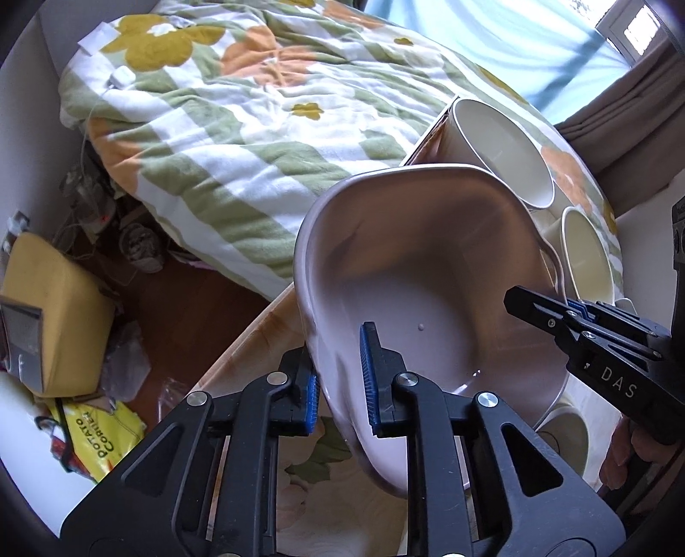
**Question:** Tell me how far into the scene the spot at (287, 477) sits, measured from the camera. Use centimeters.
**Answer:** 10.3 cm.

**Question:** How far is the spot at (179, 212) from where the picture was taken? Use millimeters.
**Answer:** 361 mm.

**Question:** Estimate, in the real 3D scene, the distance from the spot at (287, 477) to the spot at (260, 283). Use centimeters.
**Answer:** 31.0 cm.

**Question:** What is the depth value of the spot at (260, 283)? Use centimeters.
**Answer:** 38.5 cm.

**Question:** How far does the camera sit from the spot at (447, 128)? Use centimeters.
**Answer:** 14.9 cm.

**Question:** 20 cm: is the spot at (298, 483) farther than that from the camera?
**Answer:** No.

